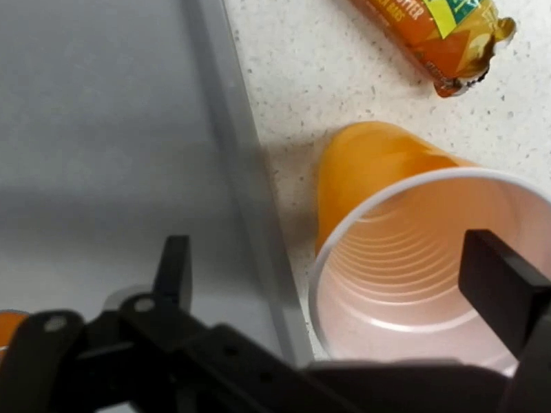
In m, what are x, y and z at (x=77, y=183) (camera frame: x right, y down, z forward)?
(-0.112, -0.013, 0.275)

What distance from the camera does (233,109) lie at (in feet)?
0.820

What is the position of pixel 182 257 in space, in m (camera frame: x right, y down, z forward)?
(-0.026, 0.014, 0.140)

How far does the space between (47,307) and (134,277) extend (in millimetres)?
62

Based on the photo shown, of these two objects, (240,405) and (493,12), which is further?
(493,12)

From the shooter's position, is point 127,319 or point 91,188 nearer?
point 127,319

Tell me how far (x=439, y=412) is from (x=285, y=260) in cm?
20.6

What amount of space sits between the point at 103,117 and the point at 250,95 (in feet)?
0.259

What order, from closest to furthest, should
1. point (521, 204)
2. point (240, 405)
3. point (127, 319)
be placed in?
1. point (240, 405)
2. point (127, 319)
3. point (521, 204)

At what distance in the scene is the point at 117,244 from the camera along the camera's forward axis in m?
0.292

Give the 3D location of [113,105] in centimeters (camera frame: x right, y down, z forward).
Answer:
(-8.6, -5.3, 25.8)

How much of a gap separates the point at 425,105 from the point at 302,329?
147 millimetres

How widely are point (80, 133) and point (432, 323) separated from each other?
0.648 feet

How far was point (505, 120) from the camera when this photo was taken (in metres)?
0.276

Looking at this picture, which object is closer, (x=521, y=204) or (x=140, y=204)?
(x=521, y=204)

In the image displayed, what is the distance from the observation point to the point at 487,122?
0.906ft

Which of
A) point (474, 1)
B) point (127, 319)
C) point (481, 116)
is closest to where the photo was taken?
point (127, 319)

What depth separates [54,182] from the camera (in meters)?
0.274

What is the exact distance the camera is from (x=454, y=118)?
0.274m

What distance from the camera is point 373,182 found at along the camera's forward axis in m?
0.173

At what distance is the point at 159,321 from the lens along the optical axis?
0.344ft

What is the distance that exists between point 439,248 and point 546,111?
10.3 centimetres

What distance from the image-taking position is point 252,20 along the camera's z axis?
0.811ft
